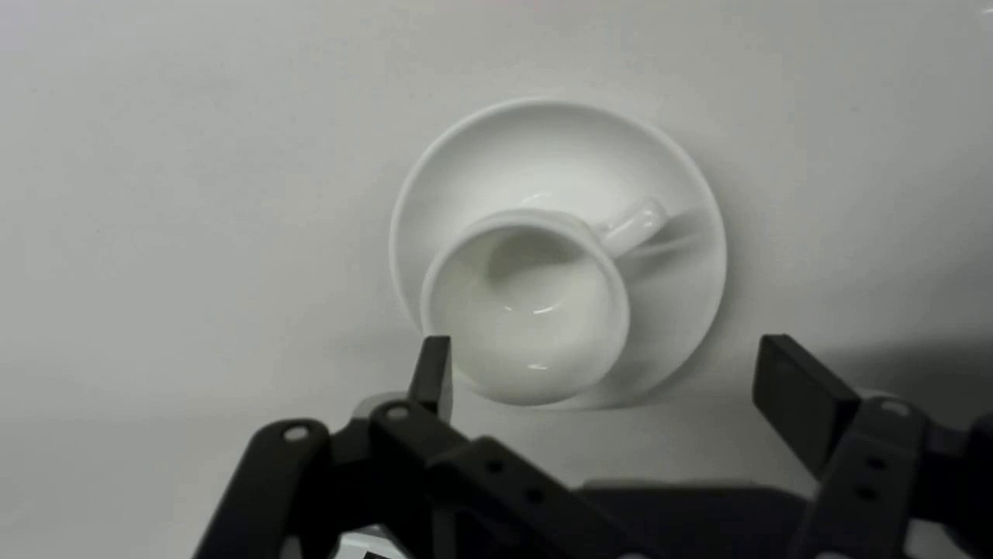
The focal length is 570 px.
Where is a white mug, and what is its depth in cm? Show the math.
Pixel: (522, 292)
Opposite edges: (420, 315), (627, 299)
Size in pixels = sqrt((627 - 420)^2 + (315 - 299)^2) = 208 px
Actual size ≈ 7.4 cm
Distance from the camera = focal length * actual size / size in pixels = 570 * 7.4 / 208 = 20.3 cm
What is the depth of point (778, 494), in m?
0.09
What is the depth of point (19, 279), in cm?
28.0
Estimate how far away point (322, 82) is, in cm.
21.0
